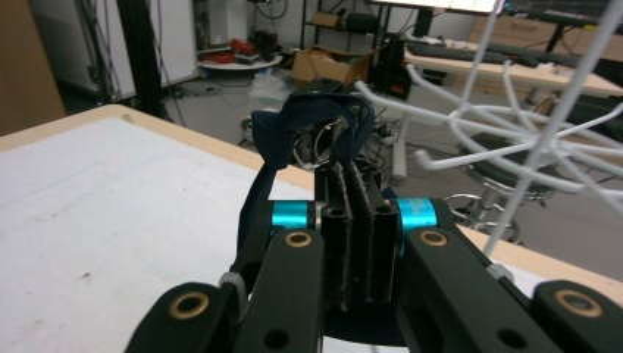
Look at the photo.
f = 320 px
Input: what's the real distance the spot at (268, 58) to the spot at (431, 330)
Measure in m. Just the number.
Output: 3.15
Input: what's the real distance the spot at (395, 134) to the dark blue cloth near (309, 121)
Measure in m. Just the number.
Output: 2.15
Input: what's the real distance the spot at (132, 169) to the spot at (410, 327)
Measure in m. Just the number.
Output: 0.48
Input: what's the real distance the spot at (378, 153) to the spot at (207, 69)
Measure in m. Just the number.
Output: 1.75
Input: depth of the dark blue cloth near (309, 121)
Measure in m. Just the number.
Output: 0.11
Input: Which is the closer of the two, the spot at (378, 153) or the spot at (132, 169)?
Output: spot at (132, 169)
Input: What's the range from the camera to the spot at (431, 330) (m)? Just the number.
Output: 0.07
